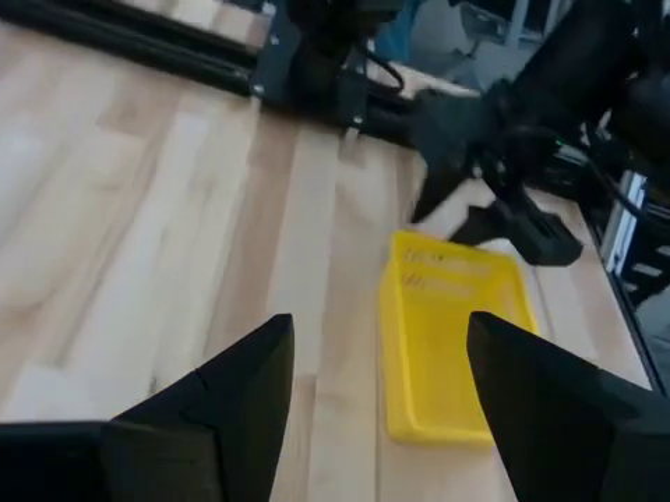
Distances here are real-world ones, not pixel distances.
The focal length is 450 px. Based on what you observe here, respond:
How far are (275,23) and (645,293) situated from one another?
2.191 feet

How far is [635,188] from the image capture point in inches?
19.90

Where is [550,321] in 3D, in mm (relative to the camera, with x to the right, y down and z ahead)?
(203, 66, 421)

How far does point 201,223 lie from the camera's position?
1.185 ft

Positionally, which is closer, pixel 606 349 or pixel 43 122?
pixel 43 122

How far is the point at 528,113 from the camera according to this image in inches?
11.88

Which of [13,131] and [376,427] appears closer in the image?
[376,427]

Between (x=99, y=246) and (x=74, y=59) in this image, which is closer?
(x=99, y=246)

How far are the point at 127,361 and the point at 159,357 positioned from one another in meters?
0.019

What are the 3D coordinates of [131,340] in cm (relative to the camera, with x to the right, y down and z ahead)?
(-12.9, 5.7, 28.7)

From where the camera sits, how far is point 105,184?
35.6 centimetres

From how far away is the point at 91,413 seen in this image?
0.835 ft

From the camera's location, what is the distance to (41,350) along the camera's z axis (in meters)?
0.266

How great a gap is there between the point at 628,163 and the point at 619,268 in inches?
10.47

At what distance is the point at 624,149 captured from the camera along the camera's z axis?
0.287 metres

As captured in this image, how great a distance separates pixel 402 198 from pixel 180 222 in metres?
0.221

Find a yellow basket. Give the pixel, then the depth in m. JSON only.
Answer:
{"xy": [447, 335], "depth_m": 0.370}

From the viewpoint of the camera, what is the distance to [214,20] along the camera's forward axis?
56.0 centimetres
